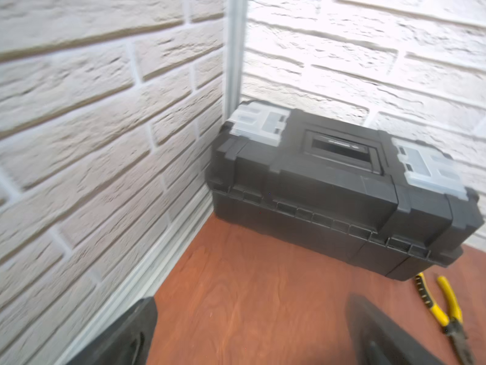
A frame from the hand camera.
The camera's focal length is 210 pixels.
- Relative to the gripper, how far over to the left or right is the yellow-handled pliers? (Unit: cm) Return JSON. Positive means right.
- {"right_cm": 32.5}
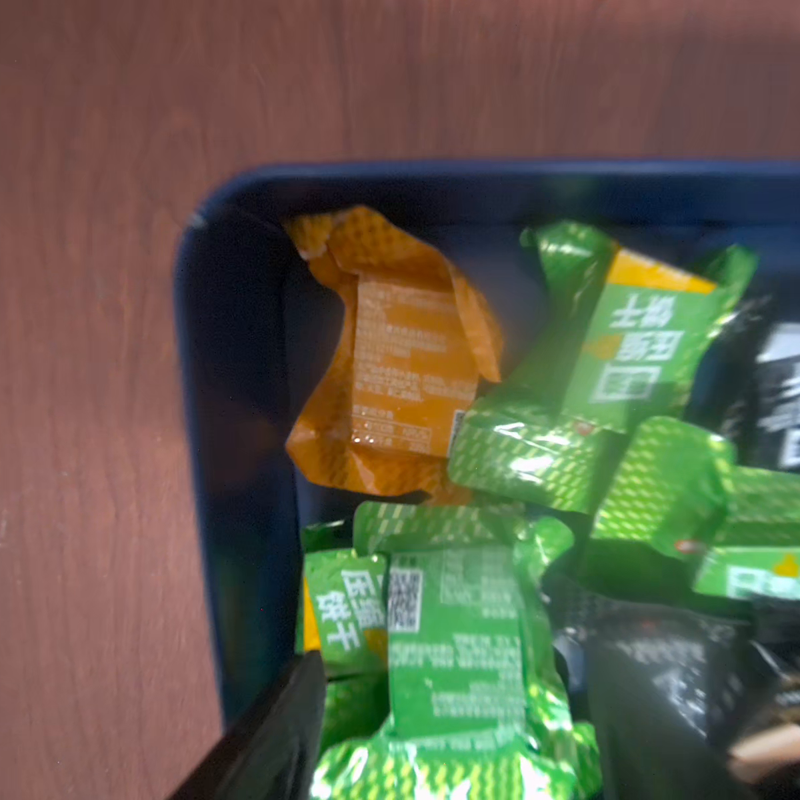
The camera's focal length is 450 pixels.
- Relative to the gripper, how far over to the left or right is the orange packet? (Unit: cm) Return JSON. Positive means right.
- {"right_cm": -1.2}
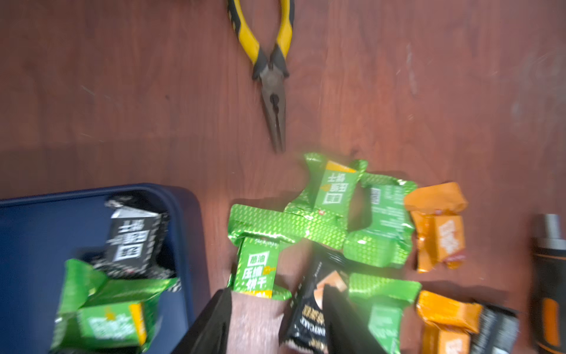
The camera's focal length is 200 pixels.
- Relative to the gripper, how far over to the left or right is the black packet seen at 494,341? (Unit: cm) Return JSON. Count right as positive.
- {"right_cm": 21.9}
